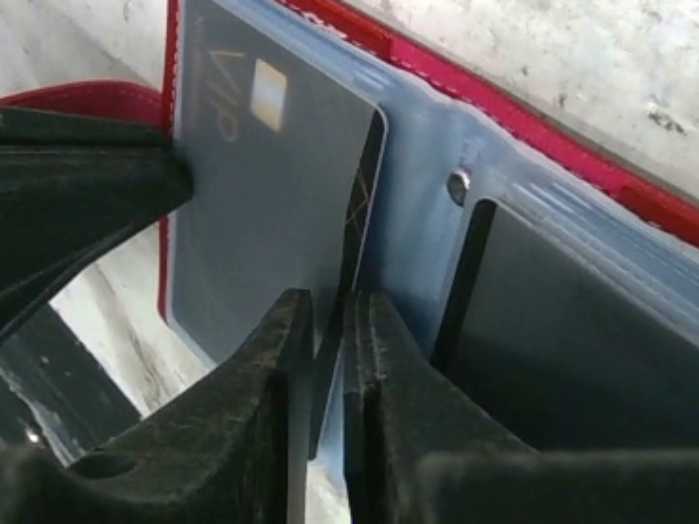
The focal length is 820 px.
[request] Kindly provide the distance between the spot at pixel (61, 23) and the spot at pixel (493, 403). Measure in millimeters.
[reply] approximately 149 millimeters
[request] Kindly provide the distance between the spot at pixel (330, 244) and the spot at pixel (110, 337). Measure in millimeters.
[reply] approximately 136 millimeters
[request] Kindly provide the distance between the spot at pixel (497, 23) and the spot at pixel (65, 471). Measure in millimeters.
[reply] approximately 94 millimeters
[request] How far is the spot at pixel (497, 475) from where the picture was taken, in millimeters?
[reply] approximately 34 millimeters
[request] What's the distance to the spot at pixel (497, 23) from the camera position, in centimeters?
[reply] approximately 11.3 centimeters
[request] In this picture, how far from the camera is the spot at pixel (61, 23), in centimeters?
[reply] approximately 20.7 centimeters
